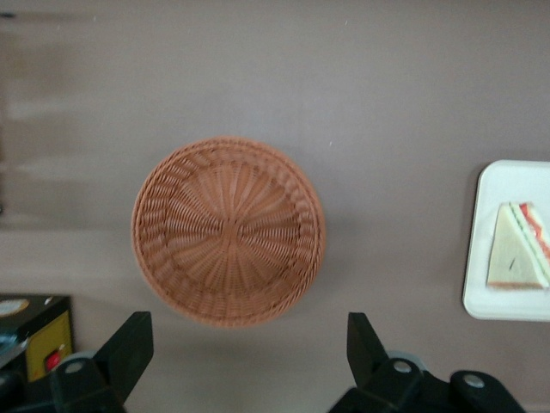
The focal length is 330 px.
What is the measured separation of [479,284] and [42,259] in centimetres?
74.6

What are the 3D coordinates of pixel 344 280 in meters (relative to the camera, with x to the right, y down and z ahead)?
(0.114, 0.118, 0.568)

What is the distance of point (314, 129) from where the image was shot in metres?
0.530

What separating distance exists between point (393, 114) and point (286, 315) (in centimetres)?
37.7

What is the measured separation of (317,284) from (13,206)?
528 mm

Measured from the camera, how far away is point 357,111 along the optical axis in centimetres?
52.5

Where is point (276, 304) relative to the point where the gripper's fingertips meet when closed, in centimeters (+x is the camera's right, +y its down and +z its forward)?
(1.0, 9.4, 36.1)

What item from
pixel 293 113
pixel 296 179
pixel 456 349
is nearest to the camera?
pixel 296 179

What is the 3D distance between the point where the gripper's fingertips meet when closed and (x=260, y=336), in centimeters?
45.5

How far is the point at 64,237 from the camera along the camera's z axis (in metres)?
0.562

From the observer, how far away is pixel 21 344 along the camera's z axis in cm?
46.6

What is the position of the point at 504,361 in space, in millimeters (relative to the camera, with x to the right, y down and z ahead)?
(403, 267, 587)

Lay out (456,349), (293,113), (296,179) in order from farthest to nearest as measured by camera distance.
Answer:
1. (456,349)
2. (293,113)
3. (296,179)

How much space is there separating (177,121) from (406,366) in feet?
1.669

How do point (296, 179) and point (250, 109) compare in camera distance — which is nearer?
point (296, 179)

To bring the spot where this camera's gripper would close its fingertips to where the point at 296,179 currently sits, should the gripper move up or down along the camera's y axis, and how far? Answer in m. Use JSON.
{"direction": "up", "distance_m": 0.099}

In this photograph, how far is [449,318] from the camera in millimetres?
576

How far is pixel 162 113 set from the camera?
0.529 meters

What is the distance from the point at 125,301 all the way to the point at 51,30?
44.9cm

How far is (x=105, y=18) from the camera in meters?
0.510

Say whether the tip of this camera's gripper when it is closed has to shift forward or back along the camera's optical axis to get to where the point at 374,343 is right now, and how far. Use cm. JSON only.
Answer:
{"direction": "back", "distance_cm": 4.4}

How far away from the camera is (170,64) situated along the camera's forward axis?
0.518 meters

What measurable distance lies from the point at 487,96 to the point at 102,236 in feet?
2.182

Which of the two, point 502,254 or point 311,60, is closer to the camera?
point 311,60

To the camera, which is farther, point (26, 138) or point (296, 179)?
point (26, 138)

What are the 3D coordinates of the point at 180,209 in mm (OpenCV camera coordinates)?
(-157, -2, 539)

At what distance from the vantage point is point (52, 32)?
20.21 inches
